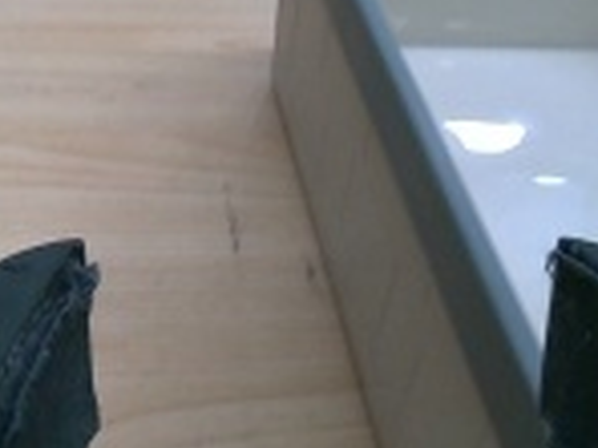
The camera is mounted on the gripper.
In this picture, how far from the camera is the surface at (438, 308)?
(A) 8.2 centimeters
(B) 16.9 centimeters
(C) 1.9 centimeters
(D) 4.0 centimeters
B
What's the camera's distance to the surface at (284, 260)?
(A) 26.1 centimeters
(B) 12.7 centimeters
A
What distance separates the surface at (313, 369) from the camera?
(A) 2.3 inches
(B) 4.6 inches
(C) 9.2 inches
C
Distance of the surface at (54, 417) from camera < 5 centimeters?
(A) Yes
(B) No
B
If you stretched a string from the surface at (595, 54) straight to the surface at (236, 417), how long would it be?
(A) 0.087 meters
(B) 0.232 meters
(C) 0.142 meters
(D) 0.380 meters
B
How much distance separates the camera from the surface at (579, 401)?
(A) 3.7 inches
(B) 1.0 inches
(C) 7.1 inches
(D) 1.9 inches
A
